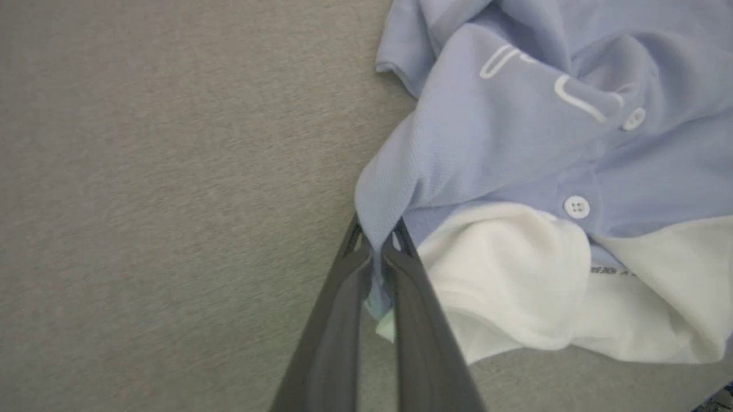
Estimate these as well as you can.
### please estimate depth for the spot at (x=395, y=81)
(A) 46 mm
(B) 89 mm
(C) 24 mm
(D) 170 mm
(D) 170 mm

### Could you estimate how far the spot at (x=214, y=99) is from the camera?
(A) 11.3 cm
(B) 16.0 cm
(B) 16.0 cm

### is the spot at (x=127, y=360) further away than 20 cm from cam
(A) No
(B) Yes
(A) No

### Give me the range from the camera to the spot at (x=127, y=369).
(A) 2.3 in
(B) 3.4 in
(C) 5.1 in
(C) 5.1 in

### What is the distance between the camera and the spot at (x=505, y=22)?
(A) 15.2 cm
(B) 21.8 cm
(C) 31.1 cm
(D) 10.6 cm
(A) 15.2 cm

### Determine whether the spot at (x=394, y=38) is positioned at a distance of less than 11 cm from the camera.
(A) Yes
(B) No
(B) No

